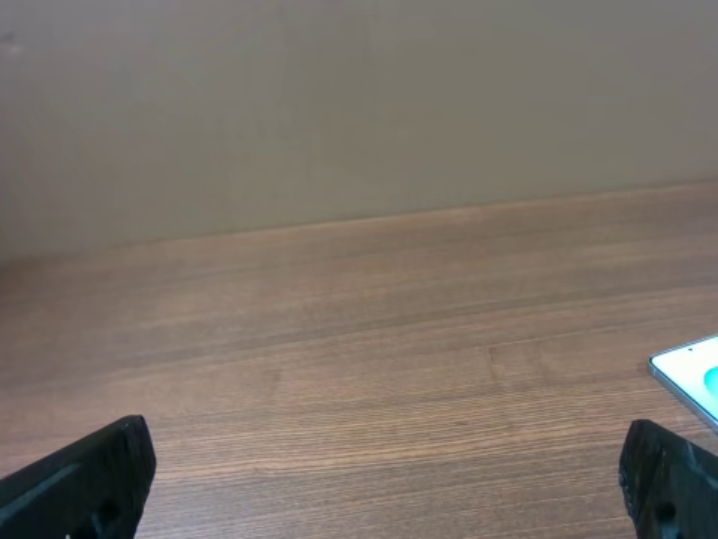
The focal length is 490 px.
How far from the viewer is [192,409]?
358 millimetres

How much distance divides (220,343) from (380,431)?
0.582 ft

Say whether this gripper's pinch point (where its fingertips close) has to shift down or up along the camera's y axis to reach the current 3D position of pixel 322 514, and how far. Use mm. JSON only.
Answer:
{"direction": "down", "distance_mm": 101}

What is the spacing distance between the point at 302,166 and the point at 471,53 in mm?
237

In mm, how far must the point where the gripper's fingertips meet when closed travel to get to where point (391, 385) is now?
260

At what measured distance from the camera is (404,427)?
0.314m

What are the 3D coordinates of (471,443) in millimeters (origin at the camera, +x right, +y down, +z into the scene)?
(70, 107, 294)

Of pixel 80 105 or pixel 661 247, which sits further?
pixel 80 105

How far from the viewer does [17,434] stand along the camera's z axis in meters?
0.363

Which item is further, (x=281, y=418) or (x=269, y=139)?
(x=269, y=139)

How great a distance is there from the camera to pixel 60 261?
63.1 cm

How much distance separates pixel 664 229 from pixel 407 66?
0.332m

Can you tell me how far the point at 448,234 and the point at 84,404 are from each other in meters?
0.384

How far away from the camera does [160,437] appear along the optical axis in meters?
0.338

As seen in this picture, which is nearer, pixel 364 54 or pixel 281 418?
pixel 281 418

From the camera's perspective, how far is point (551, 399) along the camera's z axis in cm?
31.4

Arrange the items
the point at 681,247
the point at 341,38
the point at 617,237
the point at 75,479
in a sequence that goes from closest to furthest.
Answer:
the point at 75,479 < the point at 681,247 < the point at 617,237 < the point at 341,38

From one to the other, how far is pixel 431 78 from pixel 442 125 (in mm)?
54

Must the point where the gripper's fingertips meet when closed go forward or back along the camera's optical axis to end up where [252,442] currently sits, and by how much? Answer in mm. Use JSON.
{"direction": "forward", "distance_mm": 228}

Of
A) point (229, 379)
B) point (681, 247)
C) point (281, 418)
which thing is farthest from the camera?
point (681, 247)

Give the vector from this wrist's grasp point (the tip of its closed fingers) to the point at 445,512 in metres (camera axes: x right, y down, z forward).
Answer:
(0.040, 0.097, 0.163)

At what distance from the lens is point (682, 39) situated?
20.25 inches

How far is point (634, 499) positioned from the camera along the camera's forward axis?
0.088m

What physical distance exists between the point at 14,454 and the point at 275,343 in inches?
7.48

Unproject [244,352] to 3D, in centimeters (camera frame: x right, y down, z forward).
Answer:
(-9.4, 6.9, 40.9)

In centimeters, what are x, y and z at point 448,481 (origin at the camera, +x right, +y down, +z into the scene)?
(5.1, 12.2, 27.5)

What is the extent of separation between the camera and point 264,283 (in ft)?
1.672
